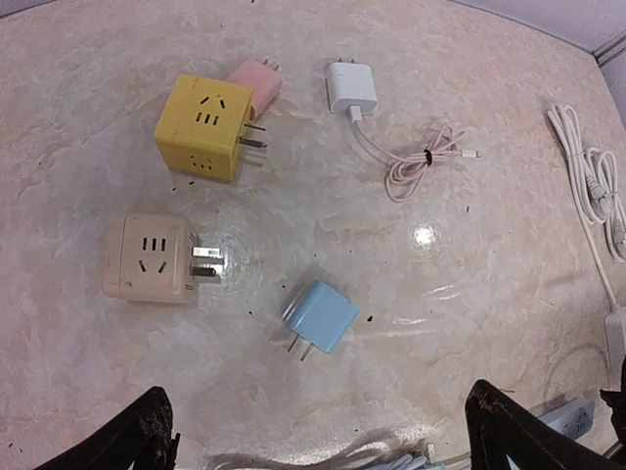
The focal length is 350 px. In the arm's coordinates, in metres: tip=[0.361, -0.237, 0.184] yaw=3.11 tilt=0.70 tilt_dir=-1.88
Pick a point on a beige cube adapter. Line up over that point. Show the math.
Beige cube adapter: at (153, 252)
Spot straight below the gripper: (267, 346)
Gap right in the image ≈ -0.078 m
Gap up in the image ≈ 0.065 m
Image right, in the arm's axes = (cos(yaw), sin(yaw)) = (cos(3.11), sin(3.11)) = (-1.000, 0.032)
Image up, in the arm's axes = (-sin(yaw), cos(yaw)) = (-0.032, -1.000)
Move = gap right × image right + gap up × image up = -0.078 × (-1.000, 0.032) + 0.065 × (-0.032, -1.000) = (0.076, -0.067) m
New position = tip + move = (0.361, -0.237) + (0.076, -0.067) = (0.437, -0.304) m
Distance to move = √(0.076² + (-0.067)²) = 0.101 m
Lined up to begin with (within 0.02 m)? 0.101 ≥ 0.02, so no
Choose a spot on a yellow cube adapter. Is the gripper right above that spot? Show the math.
Yellow cube adapter: at (201, 129)
Spot straight below the gripper: (267, 346)
Gap right in the image ≈ -0.053 m
Gap up in the image ≈ 0.149 m
Image right, in the arm's axes = (cos(yaw), sin(yaw)) = (cos(3.11), sin(3.11)) = (-1.000, 0.032)
Image up, in the arm's axes = (-sin(yaw), cos(yaw)) = (-0.032, -1.000)
Move = gap right × image right + gap up × image up = -0.053 × (-1.000, 0.032) + 0.149 × (-0.032, -1.000) = (0.048, -0.151) m
New position = tip + move = (0.361, -0.237) + (0.048, -0.151) = (0.409, -0.388) m
Distance to move = √(0.048² + (-0.151)²) = 0.158 m
Lined up (within 0.02 m)? 0.158 ≥ 0.02, so no
